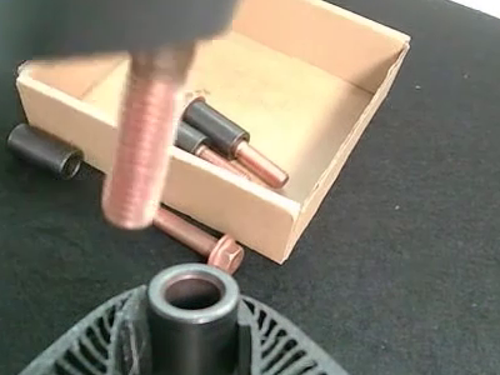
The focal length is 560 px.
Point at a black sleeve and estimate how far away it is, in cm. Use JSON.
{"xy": [191, 358], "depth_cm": 11.8}
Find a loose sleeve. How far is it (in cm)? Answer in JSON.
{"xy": [44, 151], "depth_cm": 28.3}
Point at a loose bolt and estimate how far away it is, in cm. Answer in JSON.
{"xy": [196, 240], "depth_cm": 26.5}
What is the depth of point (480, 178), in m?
0.318
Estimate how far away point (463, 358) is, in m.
0.251
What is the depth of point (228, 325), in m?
0.118
